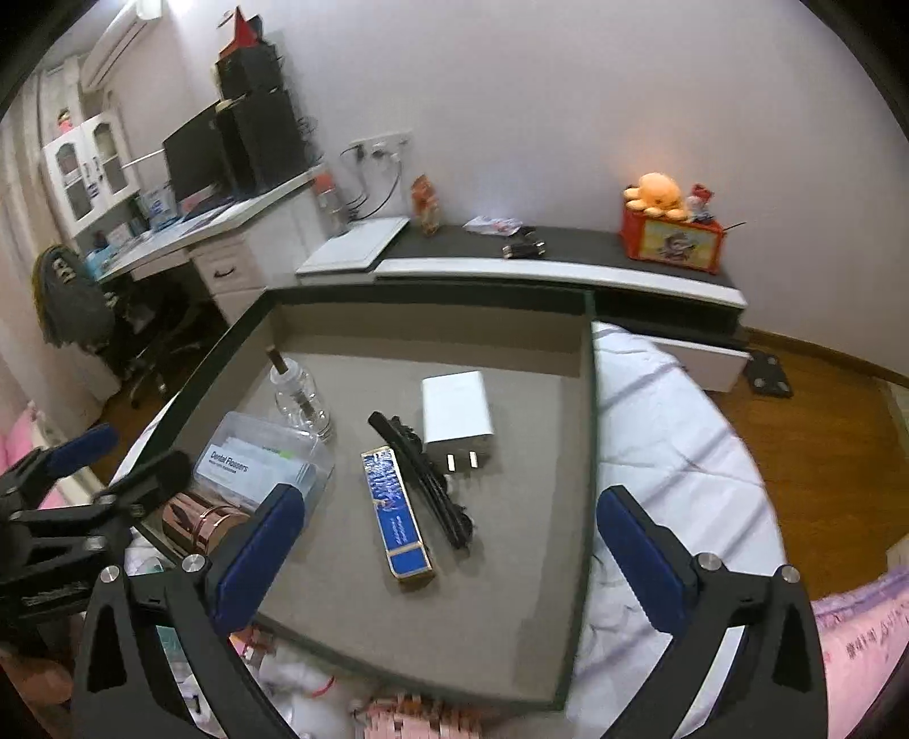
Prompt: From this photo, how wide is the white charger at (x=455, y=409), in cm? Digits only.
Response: 3.9

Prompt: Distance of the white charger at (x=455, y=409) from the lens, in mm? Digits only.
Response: 208

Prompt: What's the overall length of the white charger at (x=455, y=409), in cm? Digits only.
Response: 6.0

